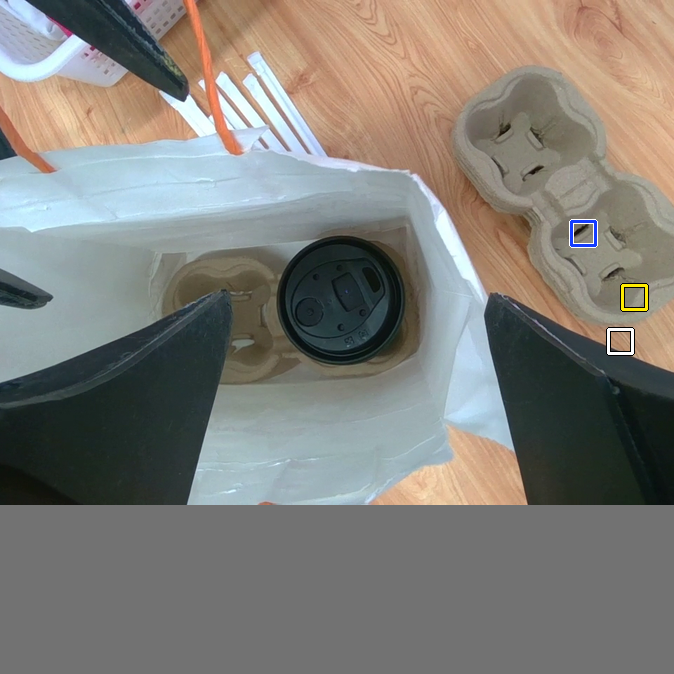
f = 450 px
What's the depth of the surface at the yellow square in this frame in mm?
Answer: 329 millimetres
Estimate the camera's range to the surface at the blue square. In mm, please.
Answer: 371 millimetres
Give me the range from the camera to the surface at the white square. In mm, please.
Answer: 385 millimetres
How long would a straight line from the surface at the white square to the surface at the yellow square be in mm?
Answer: 77 millimetres
